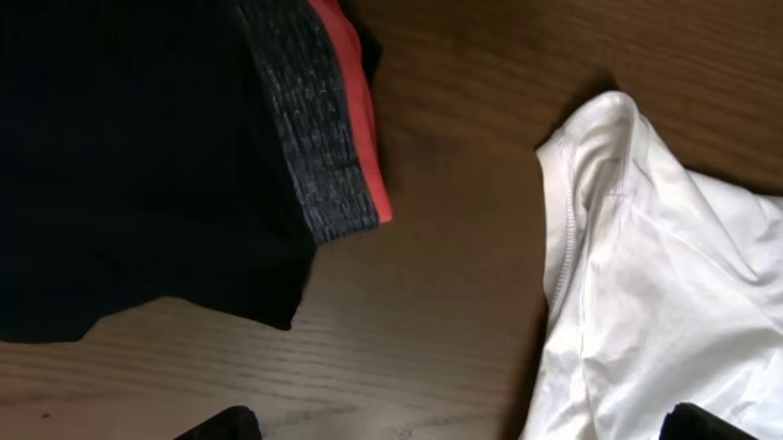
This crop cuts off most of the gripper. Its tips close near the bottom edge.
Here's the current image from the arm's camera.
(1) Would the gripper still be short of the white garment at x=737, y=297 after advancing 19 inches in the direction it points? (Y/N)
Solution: N.
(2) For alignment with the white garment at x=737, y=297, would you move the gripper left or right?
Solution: Right.
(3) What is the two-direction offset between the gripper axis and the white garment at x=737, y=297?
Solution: Right by 8.5 inches and down by 4.5 inches.
